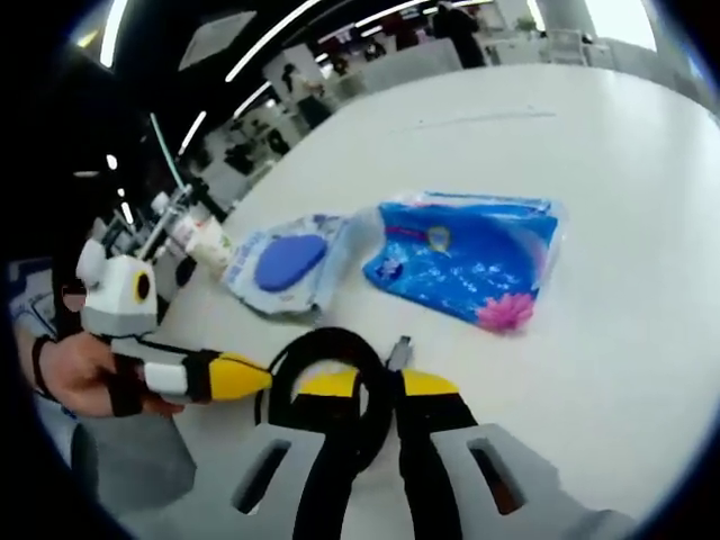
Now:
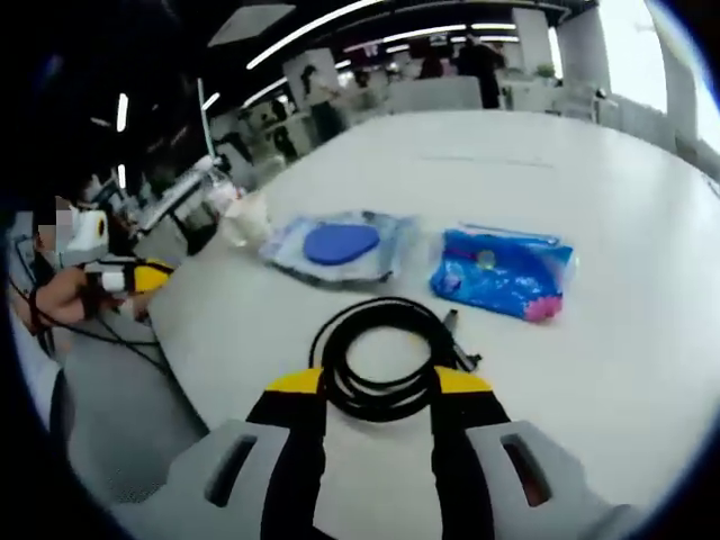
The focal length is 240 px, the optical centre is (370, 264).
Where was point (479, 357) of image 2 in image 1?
hidden
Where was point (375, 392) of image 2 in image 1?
hidden
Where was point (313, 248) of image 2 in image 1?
[262, 271]
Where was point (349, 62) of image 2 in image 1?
[327, 53]
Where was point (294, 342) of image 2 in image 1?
hidden
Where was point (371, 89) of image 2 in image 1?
[353, 75]
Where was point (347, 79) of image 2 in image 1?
[329, 70]
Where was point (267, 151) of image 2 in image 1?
[264, 155]
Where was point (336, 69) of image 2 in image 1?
[318, 62]
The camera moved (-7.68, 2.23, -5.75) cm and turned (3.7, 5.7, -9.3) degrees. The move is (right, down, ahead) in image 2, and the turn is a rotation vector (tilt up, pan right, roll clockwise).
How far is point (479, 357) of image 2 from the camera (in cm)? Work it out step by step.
Same point in image 1: hidden, so can't triangulate
Depth ≈ 14.7 cm
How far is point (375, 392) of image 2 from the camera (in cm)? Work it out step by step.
Same point in image 1: hidden, so can't triangulate
Depth ≈ 16.4 cm
